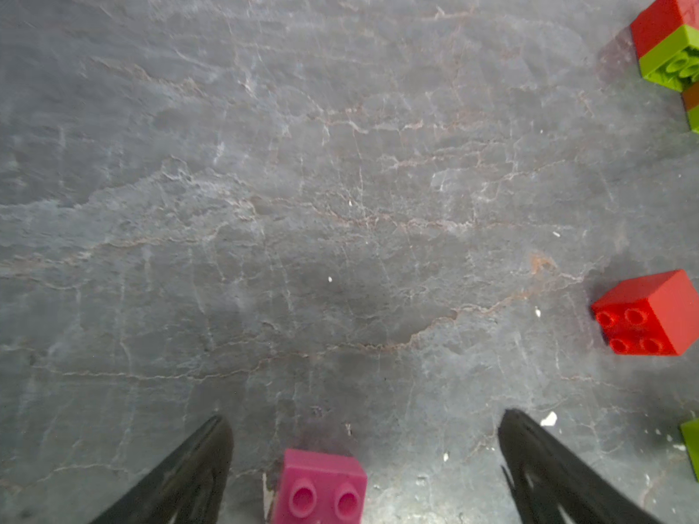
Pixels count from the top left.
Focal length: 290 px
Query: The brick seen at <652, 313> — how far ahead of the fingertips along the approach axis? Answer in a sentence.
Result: Ignoring sideways offset, the brick seen at <652, 313> is ahead of the fingertips along the tool axis by 6.5cm.
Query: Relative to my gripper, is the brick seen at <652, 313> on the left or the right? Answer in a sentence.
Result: To center on the brick seen at <652, 313>, the arm must translate right.
